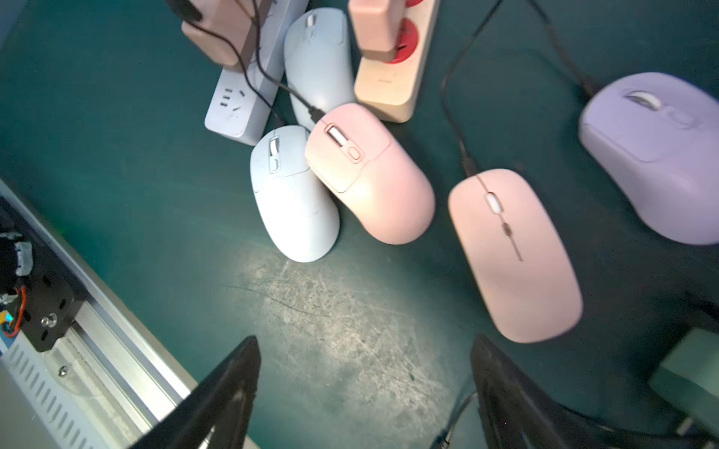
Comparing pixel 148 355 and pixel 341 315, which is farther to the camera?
pixel 148 355

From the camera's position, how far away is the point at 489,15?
0.215m

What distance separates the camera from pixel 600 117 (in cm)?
17.1

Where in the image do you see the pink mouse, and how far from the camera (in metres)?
[370,174], 0.180 metres

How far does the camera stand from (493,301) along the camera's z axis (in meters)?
0.172

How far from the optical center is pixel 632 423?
0.163 meters

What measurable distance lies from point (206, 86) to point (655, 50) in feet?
1.296

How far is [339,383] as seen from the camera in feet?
0.662

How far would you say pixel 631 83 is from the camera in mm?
170

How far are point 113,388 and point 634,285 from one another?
17.47 inches

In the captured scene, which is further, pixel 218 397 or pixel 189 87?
pixel 189 87

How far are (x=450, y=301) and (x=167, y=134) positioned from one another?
1.050ft

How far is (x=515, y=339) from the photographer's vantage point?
0.174 metres

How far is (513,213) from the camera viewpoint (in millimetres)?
173

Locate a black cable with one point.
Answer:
(469,163)

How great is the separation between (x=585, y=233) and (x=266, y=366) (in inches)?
10.55

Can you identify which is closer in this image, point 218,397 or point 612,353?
point 218,397

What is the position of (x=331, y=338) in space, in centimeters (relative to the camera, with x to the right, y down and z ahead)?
(-2.2, 9.5, 20.8)

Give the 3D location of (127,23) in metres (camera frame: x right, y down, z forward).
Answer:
(-0.282, -0.217, 0.306)
